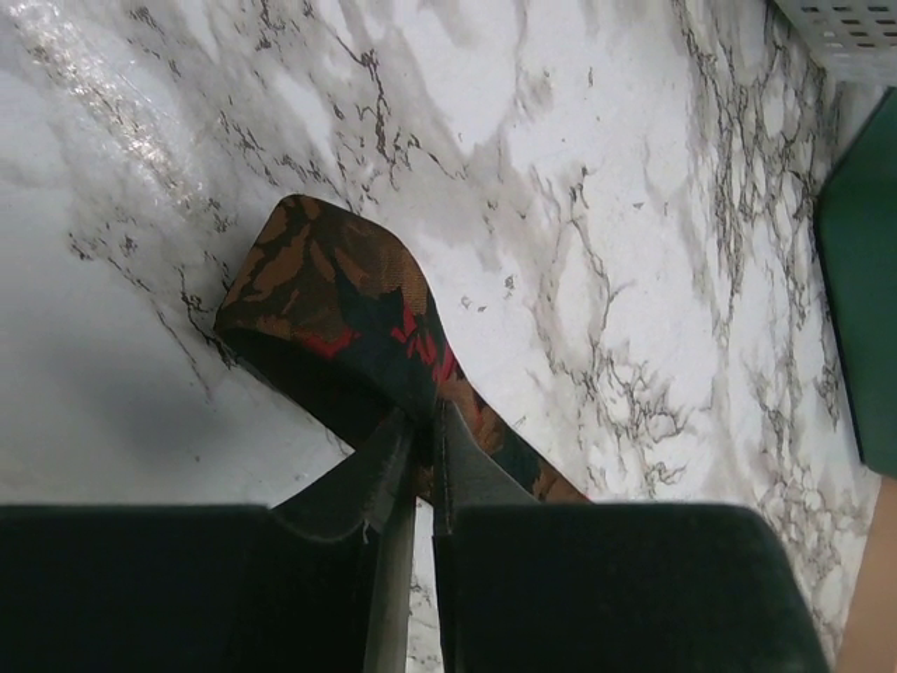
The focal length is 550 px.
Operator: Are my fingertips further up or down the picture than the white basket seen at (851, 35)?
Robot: In the picture, the fingertips appear further down.
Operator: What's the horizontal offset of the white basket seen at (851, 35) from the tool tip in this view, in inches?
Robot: From here, 7.4 in right.
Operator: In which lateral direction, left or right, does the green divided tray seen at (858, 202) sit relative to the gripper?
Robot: From what I can see, right.
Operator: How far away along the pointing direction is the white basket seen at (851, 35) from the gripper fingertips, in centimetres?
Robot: Close to 18.4 cm.
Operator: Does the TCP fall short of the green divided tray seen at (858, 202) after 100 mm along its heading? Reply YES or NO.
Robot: YES
